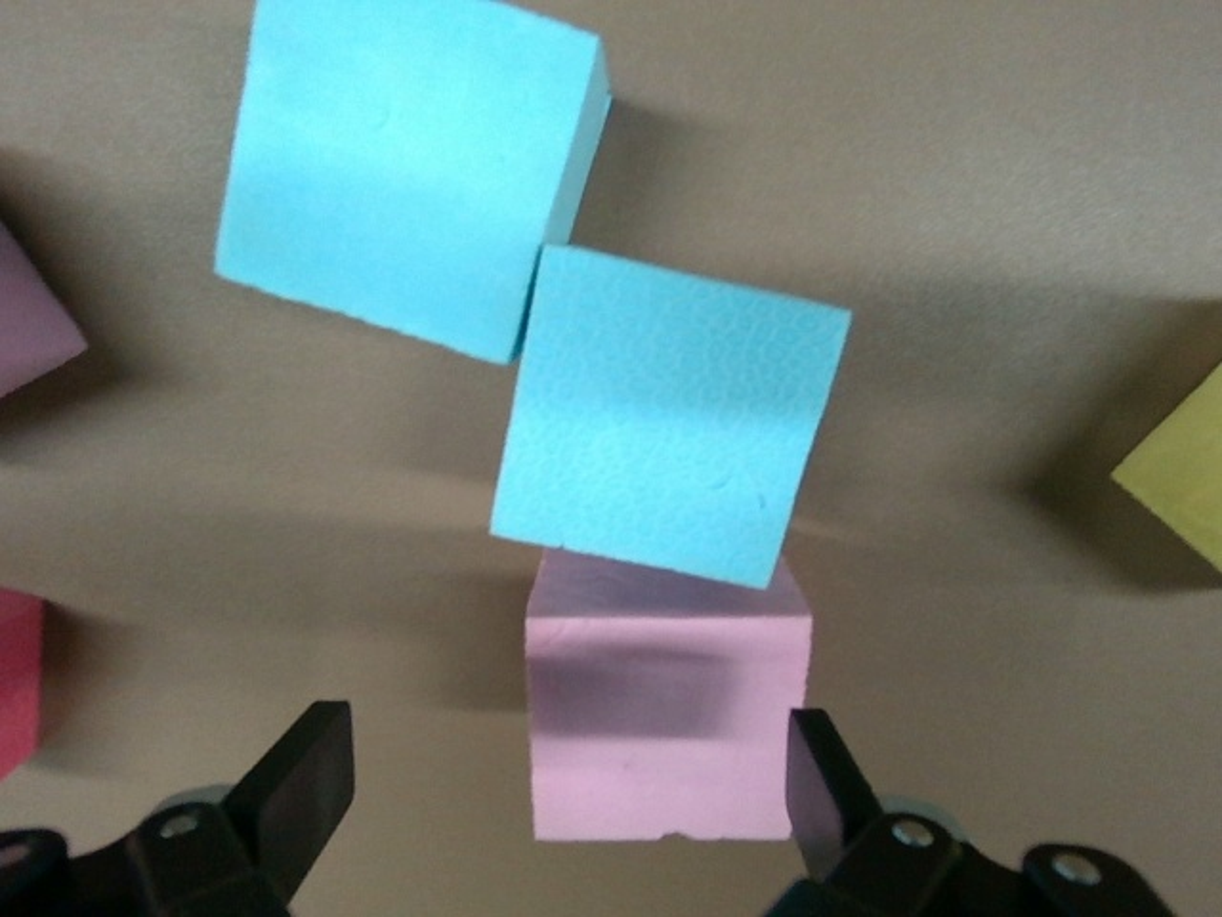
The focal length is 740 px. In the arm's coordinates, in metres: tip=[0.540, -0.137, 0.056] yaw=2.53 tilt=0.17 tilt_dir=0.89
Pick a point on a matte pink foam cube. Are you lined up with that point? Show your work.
Matte pink foam cube: pixel (20, 610)
Spot straight below the gripper: (571, 737)
Offset right in the picture: about -0.169 m
Offset up in the picture: about 0.009 m
Picture right, in the arm's axes = (cos(yaw), sin(yaw)) = (cos(2.53), sin(2.53)) = (-0.819, 0.574)
Picture up, in the arm's axes = (-sin(yaw), cos(yaw)) = (-0.574, -0.819)
Move = offset right * picture right + offset up * picture up = -0.169 * (-0.819, 0.574) + 0.009 * (-0.574, -0.819) = (0.133, -0.104) m
Goal = tip + move = (0.540, -0.137) + (0.133, -0.104) = (0.673, -0.241) m
Length of the move = sqrt(0.133^2 + (-0.104)^2) = 0.169 m
Lined up (within 0.02 m)? 0.169 >= 0.02, so no
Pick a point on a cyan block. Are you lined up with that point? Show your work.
Cyan block: pixel (673, 396)
Spot straight below the gripper: (571, 737)
Offset right in the picture: about 0.023 m
Offset up in the picture: about 0.079 m
Picture right, in the arm's axes = (cos(yaw), sin(yaw)) = (cos(2.53), sin(2.53)) = (-0.819, 0.574)
Picture up, in the arm's axes = (-sin(yaw), cos(yaw)) = (-0.574, -0.819)
Move = offset right * picture right + offset up * picture up = 0.023 * (-0.819, 0.574) + 0.079 * (-0.574, -0.819) = (-0.064, -0.051) m
Goal = tip + move = (0.540, -0.137) + (-0.064, -0.051) = (0.476, -0.188) m
Length of the move = sqrt((-0.064)^2 + (-0.051)^2) = 0.082 m
Lined up (within 0.02 m)? 0.082 >= 0.02, so no
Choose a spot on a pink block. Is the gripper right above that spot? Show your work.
Pink block: pixel (669, 677)
Spot straight below the gripper: (571, 737)
Offset right in the picture: about 0.022 m
Offset up in the picture: about 0.016 m
Picture right, in the arm's axes = (cos(yaw), sin(yaw)) = (cos(2.53), sin(2.53)) = (-0.819, 0.574)
Picture up, in the arm's axes = (-sin(yaw), cos(yaw)) = (-0.574, -0.819)
Move = offset right * picture right + offset up * picture up = 0.022 * (-0.819, 0.574) + 0.016 * (-0.574, -0.819) = (-0.027, 0.000) m
Goal = tip + move = (0.540, -0.137) + (-0.027, 0.000) = (0.513, -0.137) m
Length of the move = sqrt((-0.027)^2 + 0.000^2) = 0.027 m
Lined up (within 0.02 m)? 0.027 >= 0.02, so no
